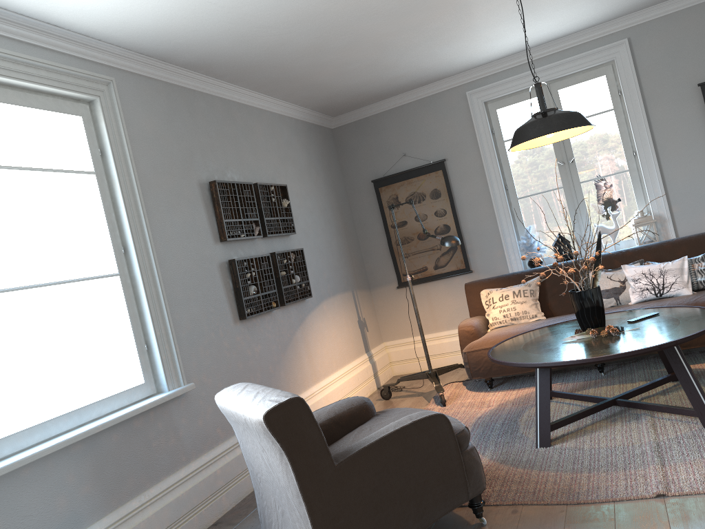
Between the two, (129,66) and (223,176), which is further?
(223,176)

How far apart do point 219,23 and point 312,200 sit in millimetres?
2276

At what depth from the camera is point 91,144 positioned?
3299 mm

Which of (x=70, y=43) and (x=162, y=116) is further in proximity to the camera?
(x=162, y=116)

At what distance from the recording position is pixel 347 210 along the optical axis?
20.6 ft

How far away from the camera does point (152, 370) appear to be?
336cm

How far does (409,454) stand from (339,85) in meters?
3.63

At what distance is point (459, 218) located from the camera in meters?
5.96

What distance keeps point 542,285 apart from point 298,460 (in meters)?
3.44

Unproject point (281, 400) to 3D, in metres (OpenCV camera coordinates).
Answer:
(-0.26, 0.52, 2.25)

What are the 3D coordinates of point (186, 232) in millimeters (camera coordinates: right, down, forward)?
(-1037, -175, 3808)

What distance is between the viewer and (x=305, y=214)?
17.6 ft

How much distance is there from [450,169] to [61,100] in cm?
372

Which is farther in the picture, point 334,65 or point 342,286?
point 342,286

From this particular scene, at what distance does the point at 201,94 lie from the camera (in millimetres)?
4305

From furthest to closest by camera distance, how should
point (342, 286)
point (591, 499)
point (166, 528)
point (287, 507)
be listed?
1. point (342, 286)
2. point (166, 528)
3. point (591, 499)
4. point (287, 507)

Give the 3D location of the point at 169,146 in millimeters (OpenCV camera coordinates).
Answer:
(-1152, -719, 3849)

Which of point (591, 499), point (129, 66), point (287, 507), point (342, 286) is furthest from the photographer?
point (342, 286)

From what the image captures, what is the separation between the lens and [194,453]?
344cm

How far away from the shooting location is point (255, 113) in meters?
4.95

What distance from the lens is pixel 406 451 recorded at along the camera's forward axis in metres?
2.41

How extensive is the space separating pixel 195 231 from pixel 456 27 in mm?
2414

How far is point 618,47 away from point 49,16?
177 inches
